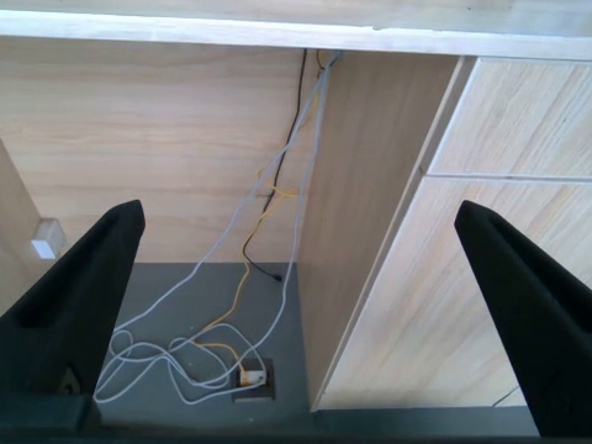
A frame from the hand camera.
Operator: I'm trying to tell which is farther from the camera, point column 227, row 368 or point column 233, row 109. Tell me briefly.
Robot: Point column 227, row 368 is the farther one.
Operator: Looking from the camera, how much further away is point column 370, row 111 than point column 496, row 25? Tell me briefly.
Robot: Something like 0.304 metres.
Operator: Kindly provide the distance between point column 311, row 355 and point column 227, row 368. Tell me briefly.
Robot: It comes to 0.249 metres.
